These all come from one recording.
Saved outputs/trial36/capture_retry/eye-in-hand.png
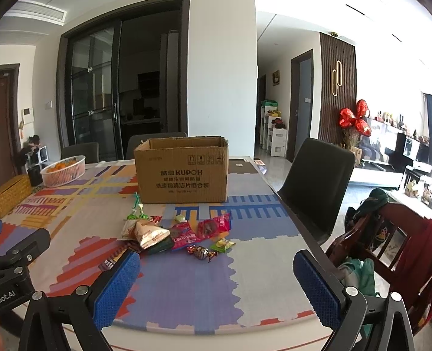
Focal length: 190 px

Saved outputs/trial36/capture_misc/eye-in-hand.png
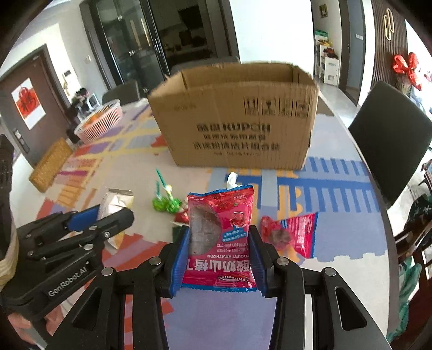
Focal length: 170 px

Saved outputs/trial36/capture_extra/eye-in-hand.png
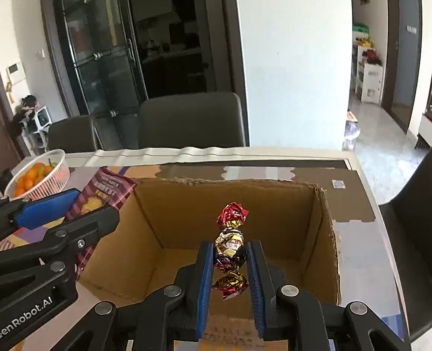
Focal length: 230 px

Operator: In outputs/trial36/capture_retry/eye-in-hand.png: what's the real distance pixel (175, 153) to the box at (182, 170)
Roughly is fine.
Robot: about 5 centimetres
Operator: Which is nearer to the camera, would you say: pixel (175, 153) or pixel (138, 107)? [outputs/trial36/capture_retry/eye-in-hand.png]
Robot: pixel (175, 153)
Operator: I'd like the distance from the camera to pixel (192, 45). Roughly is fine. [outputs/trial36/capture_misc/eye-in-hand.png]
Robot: about 248 centimetres
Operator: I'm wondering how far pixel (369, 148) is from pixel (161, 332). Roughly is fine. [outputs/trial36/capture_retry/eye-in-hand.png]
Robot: about 354 centimetres
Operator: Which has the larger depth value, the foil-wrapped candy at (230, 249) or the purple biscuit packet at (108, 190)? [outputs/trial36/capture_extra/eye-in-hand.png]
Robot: the purple biscuit packet
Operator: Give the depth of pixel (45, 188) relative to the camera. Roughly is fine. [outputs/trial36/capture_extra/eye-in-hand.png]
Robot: about 51 centimetres
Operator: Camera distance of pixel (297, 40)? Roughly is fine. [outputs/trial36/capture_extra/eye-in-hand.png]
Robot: about 99 centimetres
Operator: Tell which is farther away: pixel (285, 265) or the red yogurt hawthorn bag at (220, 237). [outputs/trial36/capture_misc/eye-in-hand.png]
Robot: the red yogurt hawthorn bag at (220, 237)
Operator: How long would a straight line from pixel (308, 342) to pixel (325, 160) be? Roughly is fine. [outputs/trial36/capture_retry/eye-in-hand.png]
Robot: about 78 centimetres
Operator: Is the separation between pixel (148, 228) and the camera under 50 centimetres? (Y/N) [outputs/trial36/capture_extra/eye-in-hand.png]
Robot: Y
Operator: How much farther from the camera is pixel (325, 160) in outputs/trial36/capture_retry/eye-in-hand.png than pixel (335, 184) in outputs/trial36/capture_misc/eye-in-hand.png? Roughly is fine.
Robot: 52 centimetres
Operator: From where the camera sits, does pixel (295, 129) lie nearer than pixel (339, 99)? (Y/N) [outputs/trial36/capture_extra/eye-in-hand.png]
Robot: N
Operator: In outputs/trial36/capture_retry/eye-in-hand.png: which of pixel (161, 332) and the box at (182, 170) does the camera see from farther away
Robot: the box at (182, 170)
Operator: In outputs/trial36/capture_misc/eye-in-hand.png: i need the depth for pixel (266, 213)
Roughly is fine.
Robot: about 23 centimetres
